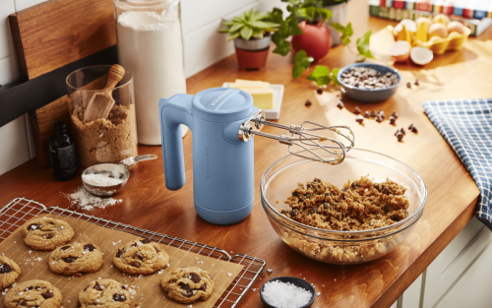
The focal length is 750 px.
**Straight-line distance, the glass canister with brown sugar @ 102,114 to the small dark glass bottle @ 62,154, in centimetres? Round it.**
9

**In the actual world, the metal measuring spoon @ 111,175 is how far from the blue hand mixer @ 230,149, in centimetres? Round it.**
25

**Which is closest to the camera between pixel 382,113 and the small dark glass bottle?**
small dark glass bottle

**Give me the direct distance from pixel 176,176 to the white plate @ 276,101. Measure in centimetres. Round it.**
37

